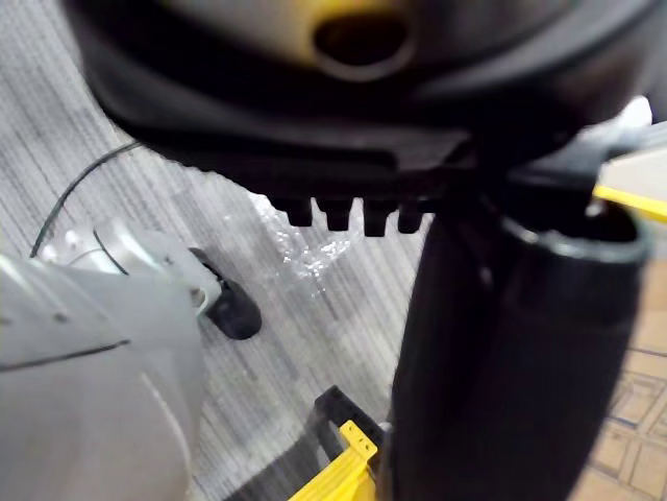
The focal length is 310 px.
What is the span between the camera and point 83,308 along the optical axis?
0.365 ft

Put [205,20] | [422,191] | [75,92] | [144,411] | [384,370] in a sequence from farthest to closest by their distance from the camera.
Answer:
1. [384,370]
2. [75,92]
3. [144,411]
4. [422,191]
5. [205,20]

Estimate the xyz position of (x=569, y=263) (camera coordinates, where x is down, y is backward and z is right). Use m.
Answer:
(-0.001, -0.042, 0.030)

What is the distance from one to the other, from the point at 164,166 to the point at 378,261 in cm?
45.1

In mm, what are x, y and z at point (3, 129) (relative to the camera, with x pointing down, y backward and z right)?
(-206, -439, -500)

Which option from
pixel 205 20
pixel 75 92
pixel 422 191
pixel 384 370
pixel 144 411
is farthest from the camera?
pixel 384 370

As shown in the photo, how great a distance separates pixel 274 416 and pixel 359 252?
0.376 metres

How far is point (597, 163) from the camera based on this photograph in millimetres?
53

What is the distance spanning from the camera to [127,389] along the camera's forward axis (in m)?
0.112

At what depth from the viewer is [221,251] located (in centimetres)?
56.6

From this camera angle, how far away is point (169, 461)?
12.4 cm

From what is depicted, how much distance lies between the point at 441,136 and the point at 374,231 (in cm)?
13.7

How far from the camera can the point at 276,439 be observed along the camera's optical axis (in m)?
0.626

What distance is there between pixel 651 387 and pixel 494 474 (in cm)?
65.2

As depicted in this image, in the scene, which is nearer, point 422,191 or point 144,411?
point 422,191

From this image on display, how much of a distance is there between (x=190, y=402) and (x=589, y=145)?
169mm

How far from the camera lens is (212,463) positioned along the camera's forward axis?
0.579 meters

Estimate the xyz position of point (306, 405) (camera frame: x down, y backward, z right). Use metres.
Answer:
(0.279, -0.649, -0.082)

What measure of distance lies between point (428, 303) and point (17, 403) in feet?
0.340

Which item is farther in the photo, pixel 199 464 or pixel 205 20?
pixel 199 464

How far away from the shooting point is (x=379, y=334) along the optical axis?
0.715 metres

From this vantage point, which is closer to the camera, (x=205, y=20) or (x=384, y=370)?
(x=205, y=20)

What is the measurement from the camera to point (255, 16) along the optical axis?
4.2 centimetres
